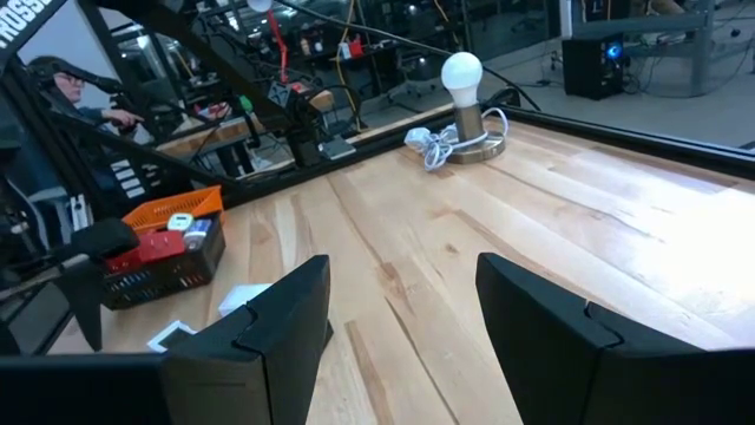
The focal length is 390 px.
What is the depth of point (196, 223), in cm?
48.6
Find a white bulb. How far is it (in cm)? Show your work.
Pixel: (463, 65)
Edge pixels: (461, 52), (461, 106)
Size in the image = 106 - 52 = 54 px
Real size ≈ 8.0 cm
Depth = focal length * real size / size in the image = 390 * 8.0 / 54 = 57.8 cm
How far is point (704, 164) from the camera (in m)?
0.40
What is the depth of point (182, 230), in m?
0.48
